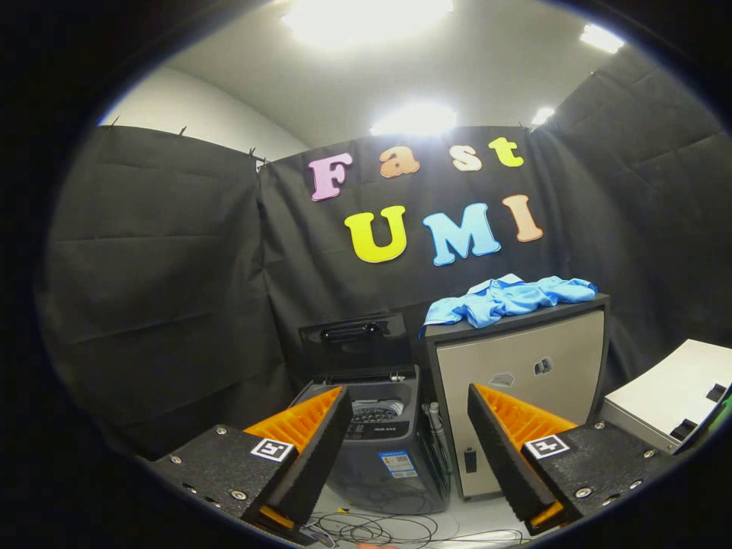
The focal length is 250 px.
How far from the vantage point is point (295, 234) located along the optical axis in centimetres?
131.9

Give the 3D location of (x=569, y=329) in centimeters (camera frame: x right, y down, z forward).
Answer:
(37.5, 11.8, 34.3)

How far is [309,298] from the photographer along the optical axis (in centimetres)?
126.0

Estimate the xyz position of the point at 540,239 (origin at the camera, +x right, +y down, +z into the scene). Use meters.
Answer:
(0.932, -0.237, 1.102)

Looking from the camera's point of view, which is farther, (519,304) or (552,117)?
(552,117)

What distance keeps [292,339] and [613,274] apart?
65.20 inches

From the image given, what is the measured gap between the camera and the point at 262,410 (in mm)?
935

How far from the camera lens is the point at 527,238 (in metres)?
1.117

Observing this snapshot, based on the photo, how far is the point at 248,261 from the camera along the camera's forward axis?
1200mm

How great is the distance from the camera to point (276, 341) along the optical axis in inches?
47.54

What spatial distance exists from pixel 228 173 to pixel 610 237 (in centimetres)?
200.5

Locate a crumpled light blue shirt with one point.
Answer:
[508, 298]

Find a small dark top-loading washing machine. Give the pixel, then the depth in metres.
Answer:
(384, 450), 0.450 metres

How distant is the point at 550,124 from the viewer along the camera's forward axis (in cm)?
96.2

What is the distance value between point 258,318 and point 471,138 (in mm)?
1719

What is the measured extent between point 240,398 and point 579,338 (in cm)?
122.1

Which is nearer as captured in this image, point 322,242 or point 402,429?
point 402,429

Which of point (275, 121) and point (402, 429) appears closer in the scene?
point (402, 429)

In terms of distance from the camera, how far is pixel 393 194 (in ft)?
4.279

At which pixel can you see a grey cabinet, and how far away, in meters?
(529, 381), 0.374 meters
